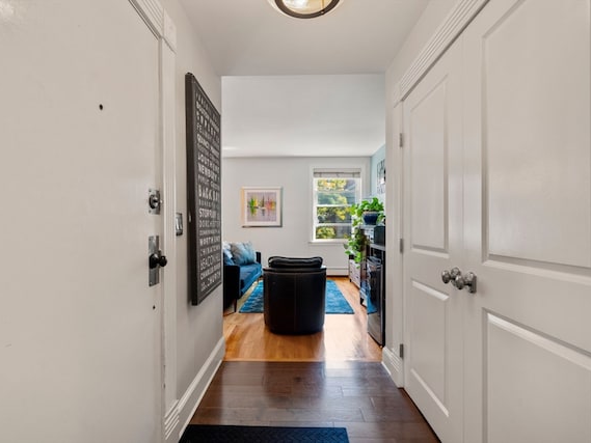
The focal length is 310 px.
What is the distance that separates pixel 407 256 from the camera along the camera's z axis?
1.99 m

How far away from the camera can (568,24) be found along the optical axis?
83 cm

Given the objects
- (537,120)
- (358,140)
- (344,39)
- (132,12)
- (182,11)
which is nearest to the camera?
(537,120)

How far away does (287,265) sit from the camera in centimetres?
312

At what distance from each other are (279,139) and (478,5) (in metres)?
4.11

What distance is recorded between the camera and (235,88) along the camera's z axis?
323 centimetres

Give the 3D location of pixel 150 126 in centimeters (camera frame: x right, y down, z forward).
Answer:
(-62, -40, 130)

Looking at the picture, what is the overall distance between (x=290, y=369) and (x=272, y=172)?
15.6ft

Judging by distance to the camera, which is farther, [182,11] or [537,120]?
[182,11]

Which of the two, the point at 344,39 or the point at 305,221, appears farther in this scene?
the point at 305,221

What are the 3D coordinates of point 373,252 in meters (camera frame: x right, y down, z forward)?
(0.83, 0.33, 3.28)

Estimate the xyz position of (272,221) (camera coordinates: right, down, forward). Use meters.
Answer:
(-0.48, 0.00, 6.50)

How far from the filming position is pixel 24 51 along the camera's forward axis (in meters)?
0.69

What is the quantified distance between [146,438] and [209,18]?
213 cm

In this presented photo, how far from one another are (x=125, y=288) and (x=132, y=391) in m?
0.39

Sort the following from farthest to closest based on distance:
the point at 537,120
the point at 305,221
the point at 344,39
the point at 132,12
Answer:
the point at 305,221, the point at 344,39, the point at 132,12, the point at 537,120

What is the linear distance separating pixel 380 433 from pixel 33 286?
5.53ft

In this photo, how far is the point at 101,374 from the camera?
966mm

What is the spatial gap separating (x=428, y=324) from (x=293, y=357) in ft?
4.09

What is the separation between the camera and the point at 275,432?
1603mm

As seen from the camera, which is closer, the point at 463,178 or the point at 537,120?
the point at 537,120

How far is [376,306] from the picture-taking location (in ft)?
9.26

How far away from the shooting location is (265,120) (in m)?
4.21
